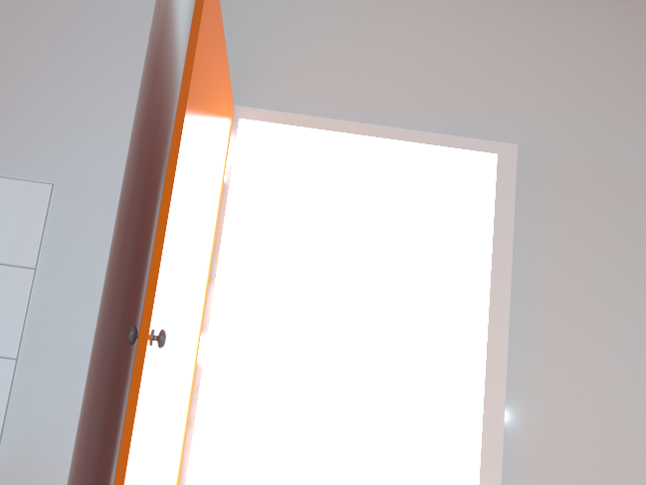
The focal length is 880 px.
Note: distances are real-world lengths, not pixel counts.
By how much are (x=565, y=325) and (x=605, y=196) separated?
0.46 metres

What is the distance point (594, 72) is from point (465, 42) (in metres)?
0.45

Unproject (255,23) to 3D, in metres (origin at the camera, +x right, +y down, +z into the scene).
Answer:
(-0.23, -0.75, 2.99)

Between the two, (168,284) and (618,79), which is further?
(618,79)

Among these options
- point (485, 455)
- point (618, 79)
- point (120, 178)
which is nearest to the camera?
point (120, 178)

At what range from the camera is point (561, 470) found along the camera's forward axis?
2714 millimetres

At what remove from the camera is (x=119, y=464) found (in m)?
1.66

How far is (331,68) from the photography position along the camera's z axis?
298cm

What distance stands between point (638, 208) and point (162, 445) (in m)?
1.76

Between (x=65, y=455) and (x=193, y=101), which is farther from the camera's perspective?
(x=193, y=101)

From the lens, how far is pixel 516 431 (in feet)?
8.95

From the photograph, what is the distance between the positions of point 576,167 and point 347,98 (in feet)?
2.57

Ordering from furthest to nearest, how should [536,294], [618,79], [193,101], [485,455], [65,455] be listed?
1. [618,79]
2. [536,294]
3. [485,455]
4. [193,101]
5. [65,455]

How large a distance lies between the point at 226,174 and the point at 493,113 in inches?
36.3

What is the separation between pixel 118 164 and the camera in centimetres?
184

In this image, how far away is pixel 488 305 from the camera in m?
2.80

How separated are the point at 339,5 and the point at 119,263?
1.48m

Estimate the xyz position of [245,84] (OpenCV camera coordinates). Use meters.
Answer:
(-0.26, -0.53, 2.93)

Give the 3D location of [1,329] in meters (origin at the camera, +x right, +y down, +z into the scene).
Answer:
(-0.64, 0.17, 1.71)

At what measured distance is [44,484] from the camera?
5.41ft

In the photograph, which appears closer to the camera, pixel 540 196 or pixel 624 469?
pixel 624 469

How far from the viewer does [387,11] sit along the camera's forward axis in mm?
3067

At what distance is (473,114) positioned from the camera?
3.00m
